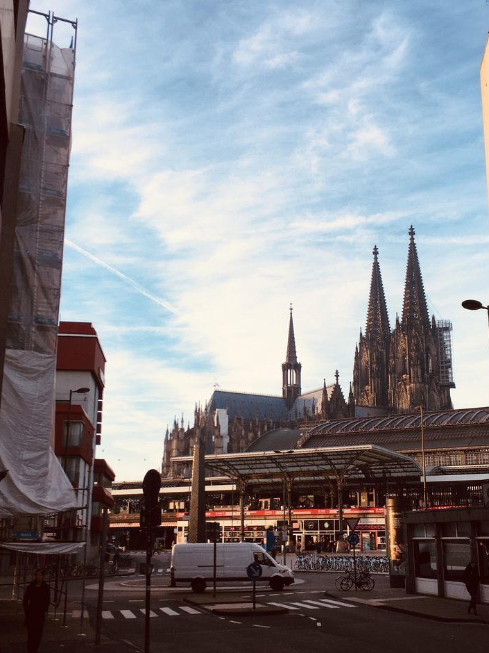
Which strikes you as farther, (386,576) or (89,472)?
(89,472)

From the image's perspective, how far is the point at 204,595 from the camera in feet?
104

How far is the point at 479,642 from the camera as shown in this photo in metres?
17.3

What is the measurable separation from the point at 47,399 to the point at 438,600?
1702 cm

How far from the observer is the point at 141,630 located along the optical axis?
20.6 metres

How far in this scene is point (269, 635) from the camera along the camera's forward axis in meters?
18.7

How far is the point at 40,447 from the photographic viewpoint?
70.8 ft

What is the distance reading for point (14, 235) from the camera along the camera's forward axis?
1468cm

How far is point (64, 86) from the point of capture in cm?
3345

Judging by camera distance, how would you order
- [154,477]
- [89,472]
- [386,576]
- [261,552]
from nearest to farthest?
[154,477]
[261,552]
[386,576]
[89,472]

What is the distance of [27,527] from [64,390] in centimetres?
3501

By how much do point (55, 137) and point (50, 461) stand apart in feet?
53.7

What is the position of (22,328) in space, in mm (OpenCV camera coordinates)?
(-7509, 76, 25481)

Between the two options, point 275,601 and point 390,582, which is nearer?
point 275,601

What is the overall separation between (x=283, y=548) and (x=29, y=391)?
58499 mm

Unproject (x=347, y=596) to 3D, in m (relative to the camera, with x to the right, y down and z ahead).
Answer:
(4.41, 11.50, 31.15)

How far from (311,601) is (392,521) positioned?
10434mm

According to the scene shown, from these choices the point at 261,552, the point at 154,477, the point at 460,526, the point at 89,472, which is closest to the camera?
the point at 154,477

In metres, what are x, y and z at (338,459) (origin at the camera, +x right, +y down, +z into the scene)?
(9.75, 13.74, 76.25)

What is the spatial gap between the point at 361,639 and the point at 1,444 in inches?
432

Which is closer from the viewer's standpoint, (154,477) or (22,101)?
(154,477)

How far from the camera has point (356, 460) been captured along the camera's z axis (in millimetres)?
76071

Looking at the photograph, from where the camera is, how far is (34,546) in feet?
68.3
